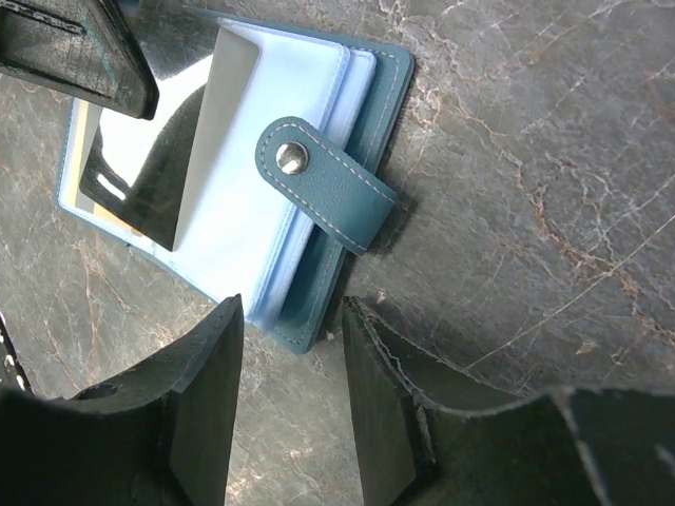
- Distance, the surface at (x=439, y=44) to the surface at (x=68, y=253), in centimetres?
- 20.1 cm.
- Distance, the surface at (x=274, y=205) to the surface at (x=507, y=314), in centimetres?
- 7.8 cm.
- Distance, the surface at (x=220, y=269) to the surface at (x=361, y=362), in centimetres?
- 7.6 cm.
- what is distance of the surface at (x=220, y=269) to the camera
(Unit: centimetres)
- 16.1 cm.
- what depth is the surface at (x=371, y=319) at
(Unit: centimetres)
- 11.9 cm.
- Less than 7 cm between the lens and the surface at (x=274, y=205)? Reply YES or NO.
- NO.
